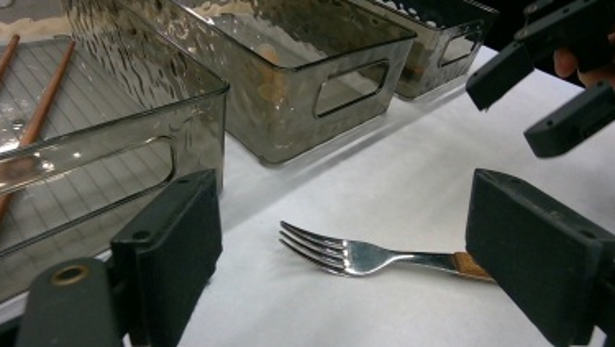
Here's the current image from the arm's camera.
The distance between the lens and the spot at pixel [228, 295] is 18 centimeters.
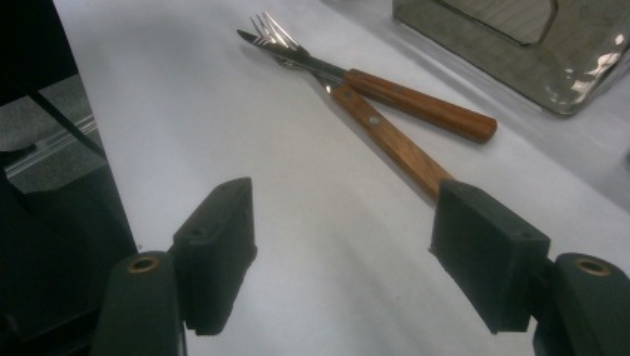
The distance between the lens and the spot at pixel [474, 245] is 8 centimeters.
